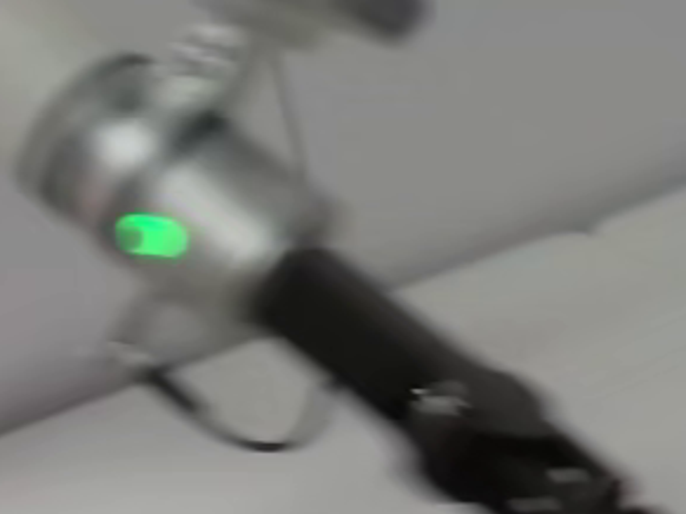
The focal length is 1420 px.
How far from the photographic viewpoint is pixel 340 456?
72.9cm

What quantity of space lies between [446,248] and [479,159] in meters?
0.06

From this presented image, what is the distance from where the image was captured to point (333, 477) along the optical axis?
0.71 m

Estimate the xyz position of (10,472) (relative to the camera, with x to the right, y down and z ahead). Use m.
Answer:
(-0.182, 0.119, 0.810)

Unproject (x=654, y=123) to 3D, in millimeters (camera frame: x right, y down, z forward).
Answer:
(213, -91, 964)

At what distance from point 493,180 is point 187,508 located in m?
0.33

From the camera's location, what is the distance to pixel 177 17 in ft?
2.71

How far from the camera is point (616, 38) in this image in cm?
93.0

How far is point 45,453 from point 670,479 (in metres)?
0.36

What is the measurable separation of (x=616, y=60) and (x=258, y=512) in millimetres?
413

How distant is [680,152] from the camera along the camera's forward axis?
3.209 feet

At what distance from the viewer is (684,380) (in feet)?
2.34

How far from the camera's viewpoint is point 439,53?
35.07 inches

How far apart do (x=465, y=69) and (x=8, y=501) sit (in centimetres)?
37.6

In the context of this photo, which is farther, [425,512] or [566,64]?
[566,64]

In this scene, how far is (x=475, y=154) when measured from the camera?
0.92 meters

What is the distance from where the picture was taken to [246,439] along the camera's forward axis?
740mm

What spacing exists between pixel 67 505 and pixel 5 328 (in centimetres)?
14.1

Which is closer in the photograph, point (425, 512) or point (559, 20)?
point (425, 512)

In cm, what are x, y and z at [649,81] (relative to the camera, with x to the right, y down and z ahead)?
(20.7, -11.9, 95.0)
